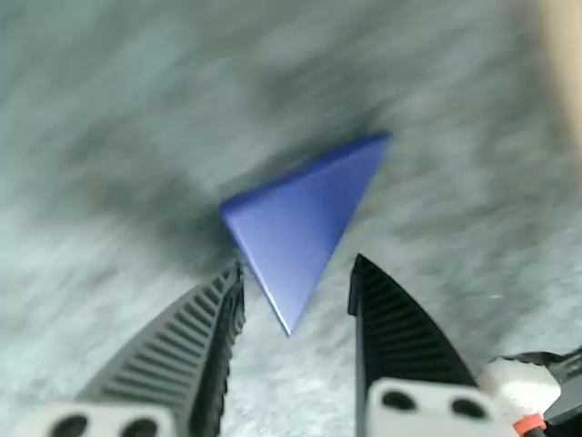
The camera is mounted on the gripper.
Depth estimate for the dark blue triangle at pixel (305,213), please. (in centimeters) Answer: approx. 11.6 centimeters
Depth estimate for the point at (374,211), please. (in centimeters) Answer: approx. 13.6 centimeters
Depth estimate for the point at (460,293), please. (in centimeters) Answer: approx. 18.4 centimeters
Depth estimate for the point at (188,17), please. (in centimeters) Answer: approx. 8.8 centimeters
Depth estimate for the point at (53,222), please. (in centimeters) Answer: approx. 11.3 centimeters
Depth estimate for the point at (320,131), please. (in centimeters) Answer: approx. 11.2 centimeters
